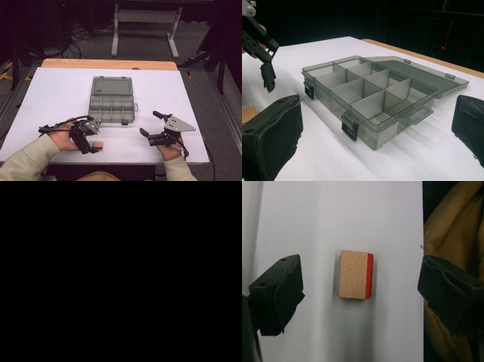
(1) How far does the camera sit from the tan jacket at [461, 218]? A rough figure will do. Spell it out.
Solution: Twenty-one centimetres
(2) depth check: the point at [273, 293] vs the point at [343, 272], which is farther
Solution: The point at [343, 272]
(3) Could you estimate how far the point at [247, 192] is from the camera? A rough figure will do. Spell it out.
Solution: Thirteen centimetres
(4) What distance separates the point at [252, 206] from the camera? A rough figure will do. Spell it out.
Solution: Thirteen centimetres
